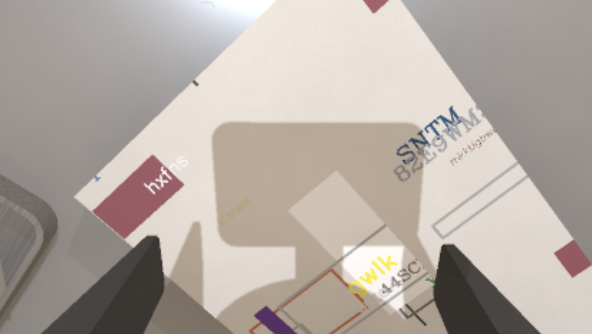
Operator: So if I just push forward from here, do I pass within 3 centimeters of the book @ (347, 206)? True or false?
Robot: True
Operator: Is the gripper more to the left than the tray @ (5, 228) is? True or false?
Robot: False
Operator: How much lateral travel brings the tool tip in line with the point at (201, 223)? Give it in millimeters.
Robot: Left by 37 millimeters
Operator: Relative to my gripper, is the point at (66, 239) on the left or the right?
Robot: Left
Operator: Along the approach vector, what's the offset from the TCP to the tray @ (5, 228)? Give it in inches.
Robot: 2.3 inches
